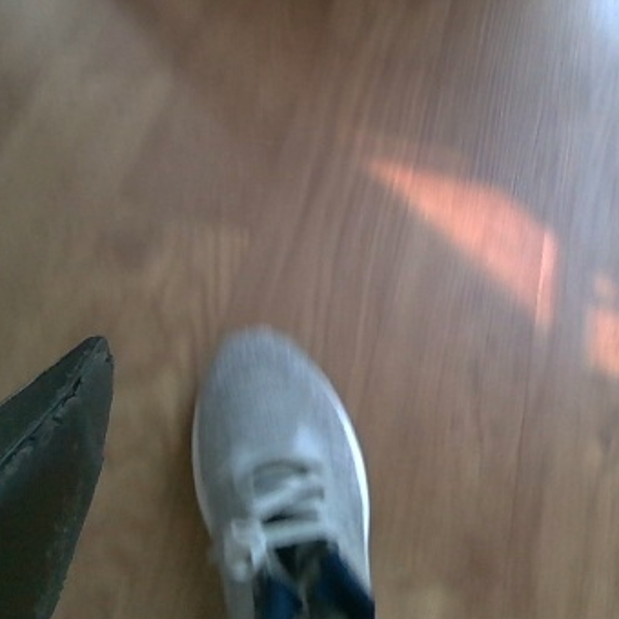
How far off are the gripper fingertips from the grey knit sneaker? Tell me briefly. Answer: The grey knit sneaker is located 339 mm from the end effector's fingertips.
